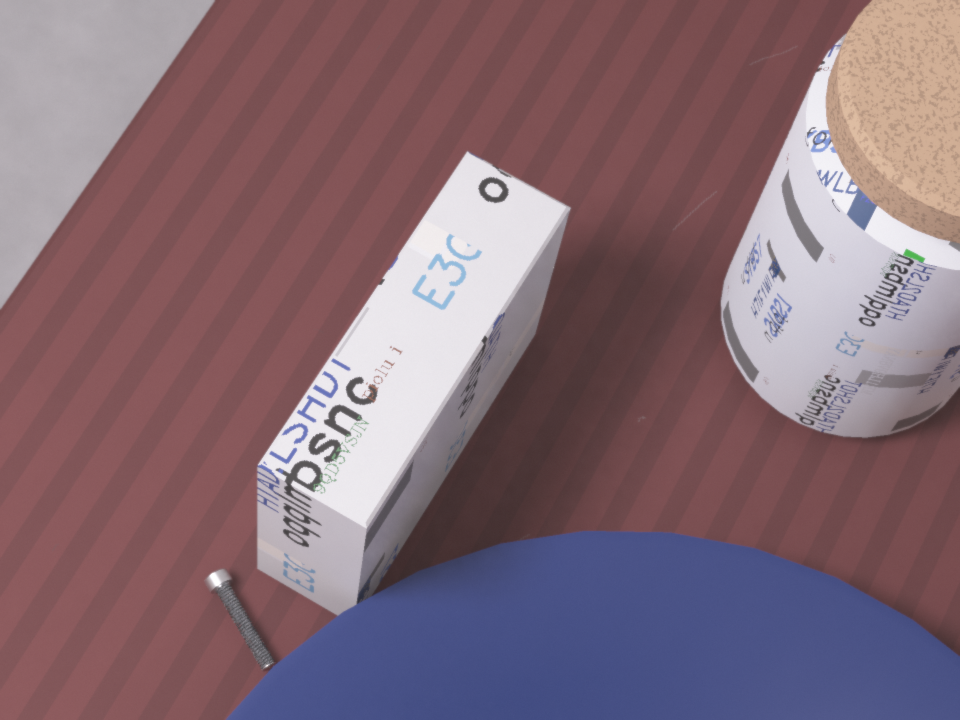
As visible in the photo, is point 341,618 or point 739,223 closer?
point 341,618

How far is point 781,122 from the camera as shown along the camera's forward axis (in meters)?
0.608

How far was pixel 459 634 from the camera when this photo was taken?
525 millimetres

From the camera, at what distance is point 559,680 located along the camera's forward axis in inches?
20.83

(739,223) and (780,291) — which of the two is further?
(739,223)

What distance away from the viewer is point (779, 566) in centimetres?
53.4

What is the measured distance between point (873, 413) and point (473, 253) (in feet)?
0.383

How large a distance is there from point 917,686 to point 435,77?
0.207 meters

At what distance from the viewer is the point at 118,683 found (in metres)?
0.529

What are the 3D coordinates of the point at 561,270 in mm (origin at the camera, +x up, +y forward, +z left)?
(23, 584, -21)

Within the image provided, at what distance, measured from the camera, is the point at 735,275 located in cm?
56.0

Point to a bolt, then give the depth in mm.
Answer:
(239,616), 534 mm

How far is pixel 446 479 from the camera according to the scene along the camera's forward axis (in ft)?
1.829

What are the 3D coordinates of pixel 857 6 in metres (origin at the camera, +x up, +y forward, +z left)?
(0.099, 0.625, -0.106)

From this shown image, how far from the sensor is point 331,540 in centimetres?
49.4

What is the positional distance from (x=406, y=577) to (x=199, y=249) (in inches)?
4.06

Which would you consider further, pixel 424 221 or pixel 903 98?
pixel 424 221

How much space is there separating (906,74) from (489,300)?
103mm
